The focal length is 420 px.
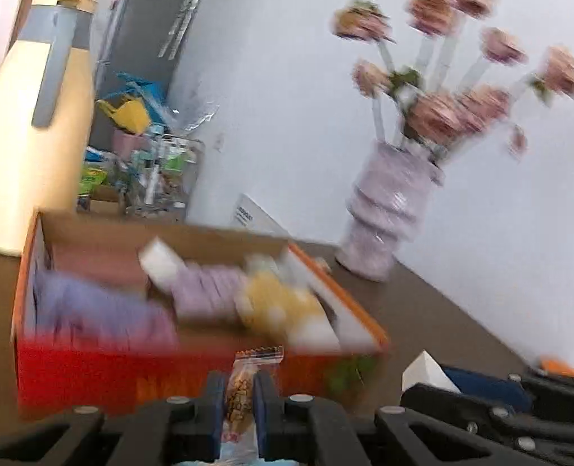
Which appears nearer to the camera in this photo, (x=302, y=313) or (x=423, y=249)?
(x=302, y=313)

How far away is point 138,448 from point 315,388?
0.319 meters

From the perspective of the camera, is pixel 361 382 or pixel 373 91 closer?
pixel 361 382

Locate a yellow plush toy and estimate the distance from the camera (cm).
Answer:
(277, 303), 41.9 cm

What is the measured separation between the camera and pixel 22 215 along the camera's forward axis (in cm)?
41.0

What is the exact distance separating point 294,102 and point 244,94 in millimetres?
457

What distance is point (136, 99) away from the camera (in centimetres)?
253.1

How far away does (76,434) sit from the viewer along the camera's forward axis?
6.9 centimetres

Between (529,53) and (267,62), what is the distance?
121.5 cm

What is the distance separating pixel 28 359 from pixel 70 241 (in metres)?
0.225

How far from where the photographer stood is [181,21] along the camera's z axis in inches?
108.64

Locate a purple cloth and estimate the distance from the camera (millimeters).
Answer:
[100, 315], 321 millimeters

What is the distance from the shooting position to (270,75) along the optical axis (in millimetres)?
1686

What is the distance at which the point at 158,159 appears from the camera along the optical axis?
2.083 m

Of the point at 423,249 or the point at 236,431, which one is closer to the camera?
the point at 236,431

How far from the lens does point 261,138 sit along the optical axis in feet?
5.524

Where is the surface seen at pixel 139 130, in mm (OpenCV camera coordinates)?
(-902, -656, 2466)

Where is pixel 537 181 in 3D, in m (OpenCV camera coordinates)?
(0.489, -0.111, 0.712)

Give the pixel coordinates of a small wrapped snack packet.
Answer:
[243, 396]

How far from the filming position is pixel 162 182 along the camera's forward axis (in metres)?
2.165
